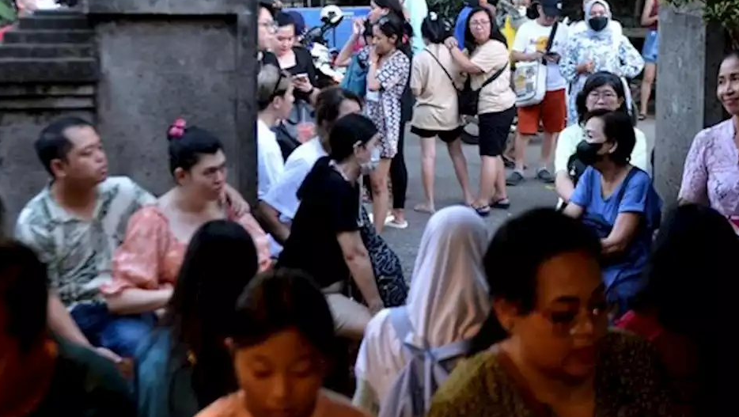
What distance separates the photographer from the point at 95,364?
133 inches

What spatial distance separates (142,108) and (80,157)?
1.15 metres

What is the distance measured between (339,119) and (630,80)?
9.80m

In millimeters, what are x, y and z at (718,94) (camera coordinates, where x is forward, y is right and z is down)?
(6411, 1466, -480)

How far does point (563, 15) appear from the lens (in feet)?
47.7

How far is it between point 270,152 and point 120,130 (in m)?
1.21

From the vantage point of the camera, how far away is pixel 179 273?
4.63 meters

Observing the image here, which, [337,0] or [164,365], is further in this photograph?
[337,0]

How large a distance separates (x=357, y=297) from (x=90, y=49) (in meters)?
1.62

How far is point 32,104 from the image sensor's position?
6536mm

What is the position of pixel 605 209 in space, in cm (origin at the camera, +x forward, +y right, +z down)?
(661, 102, 0)

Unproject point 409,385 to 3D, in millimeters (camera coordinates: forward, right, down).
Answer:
(4173, 110, 487)

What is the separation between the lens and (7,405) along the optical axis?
3.21 m

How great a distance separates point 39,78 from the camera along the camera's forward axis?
650cm

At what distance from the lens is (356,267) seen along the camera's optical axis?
20.4ft

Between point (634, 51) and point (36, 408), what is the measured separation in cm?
1063

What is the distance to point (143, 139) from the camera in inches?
263

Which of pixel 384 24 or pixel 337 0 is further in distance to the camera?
pixel 337 0

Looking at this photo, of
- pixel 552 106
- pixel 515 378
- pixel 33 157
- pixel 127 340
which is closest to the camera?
pixel 515 378

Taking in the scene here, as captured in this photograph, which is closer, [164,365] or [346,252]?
[164,365]

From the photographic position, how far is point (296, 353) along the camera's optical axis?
11.0 ft

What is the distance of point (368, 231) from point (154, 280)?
134 cm

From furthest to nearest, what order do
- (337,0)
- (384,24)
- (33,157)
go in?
1. (337,0)
2. (384,24)
3. (33,157)
